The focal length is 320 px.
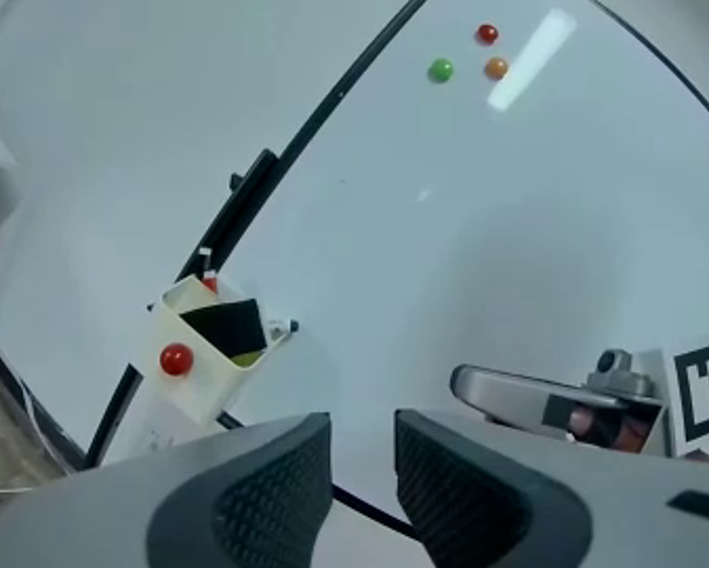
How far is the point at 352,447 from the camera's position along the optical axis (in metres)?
0.389

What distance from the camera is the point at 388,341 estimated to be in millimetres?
381

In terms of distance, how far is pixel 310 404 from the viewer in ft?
1.273

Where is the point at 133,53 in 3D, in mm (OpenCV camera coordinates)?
(-363, -371, 380)

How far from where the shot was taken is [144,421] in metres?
0.403

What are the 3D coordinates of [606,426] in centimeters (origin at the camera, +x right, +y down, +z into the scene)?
(15.0, 8.7, 15.3)

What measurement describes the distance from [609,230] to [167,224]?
1.980 ft

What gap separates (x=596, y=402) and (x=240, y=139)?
0.449 meters

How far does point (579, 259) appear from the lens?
0.369 meters

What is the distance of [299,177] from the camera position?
0.378 metres

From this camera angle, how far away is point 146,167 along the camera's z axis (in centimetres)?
38.5

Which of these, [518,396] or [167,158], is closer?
[518,396]

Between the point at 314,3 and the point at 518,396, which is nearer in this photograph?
the point at 518,396

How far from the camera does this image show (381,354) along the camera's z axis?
0.382 meters

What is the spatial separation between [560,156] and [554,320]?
22.0cm

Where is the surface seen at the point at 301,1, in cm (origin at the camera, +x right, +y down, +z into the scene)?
(-7.9, -42.0, 36.8)

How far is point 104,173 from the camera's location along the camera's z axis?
38.9 cm

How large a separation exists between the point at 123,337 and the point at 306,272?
0.942ft

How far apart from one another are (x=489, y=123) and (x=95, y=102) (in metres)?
0.608

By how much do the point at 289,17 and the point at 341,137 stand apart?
21.8cm
